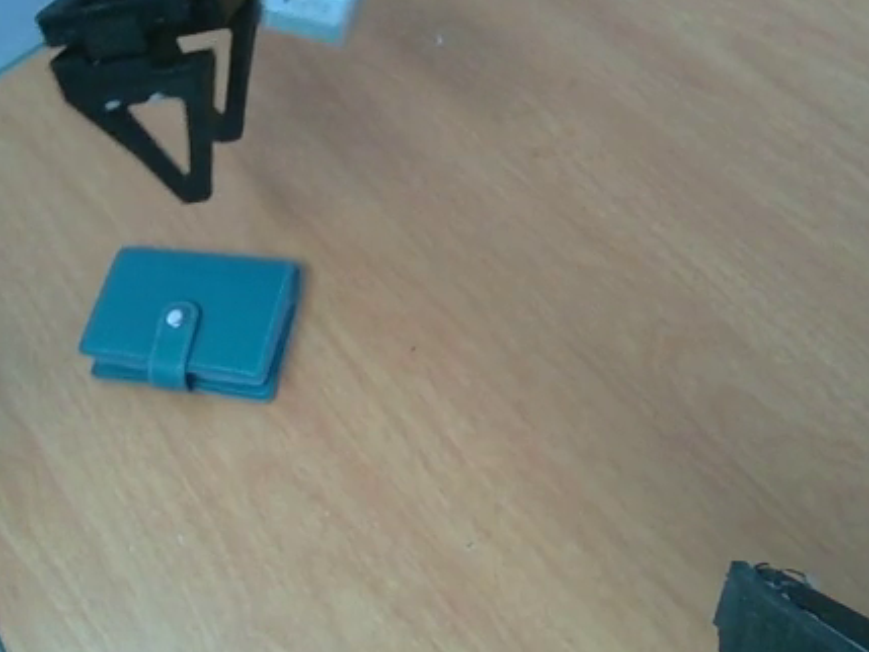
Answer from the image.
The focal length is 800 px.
- Can the hand, opened 4.6cm, get around the card holder?
Options: No | Yes
- No
